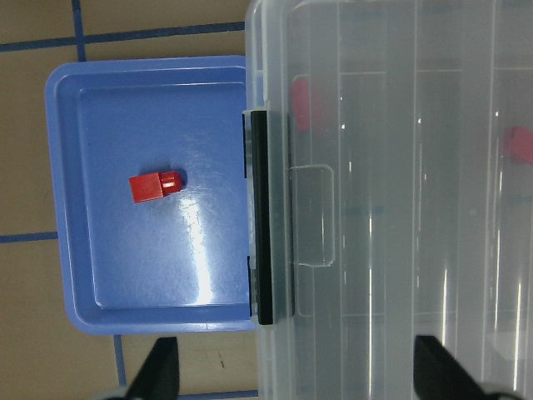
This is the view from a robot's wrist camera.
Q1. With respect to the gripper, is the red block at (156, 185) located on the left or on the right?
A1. left

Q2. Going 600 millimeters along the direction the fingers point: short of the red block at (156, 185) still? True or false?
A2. False.

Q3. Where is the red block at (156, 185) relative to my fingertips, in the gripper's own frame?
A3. Left by 146 millimeters, then up by 45 millimeters, then forward by 303 millimeters.

